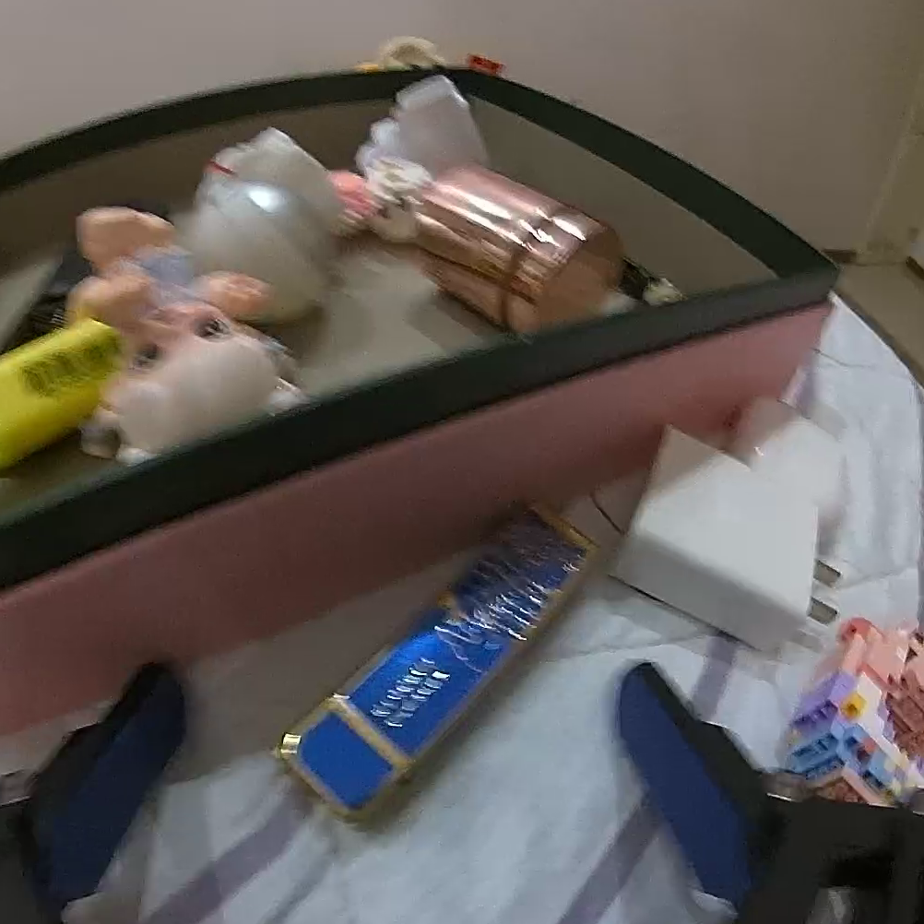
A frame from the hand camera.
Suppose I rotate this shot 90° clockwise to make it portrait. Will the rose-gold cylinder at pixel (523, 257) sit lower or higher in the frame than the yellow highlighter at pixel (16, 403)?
lower
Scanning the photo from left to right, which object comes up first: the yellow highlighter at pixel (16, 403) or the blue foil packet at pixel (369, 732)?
the yellow highlighter
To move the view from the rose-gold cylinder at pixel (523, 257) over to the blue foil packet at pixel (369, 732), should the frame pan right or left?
left
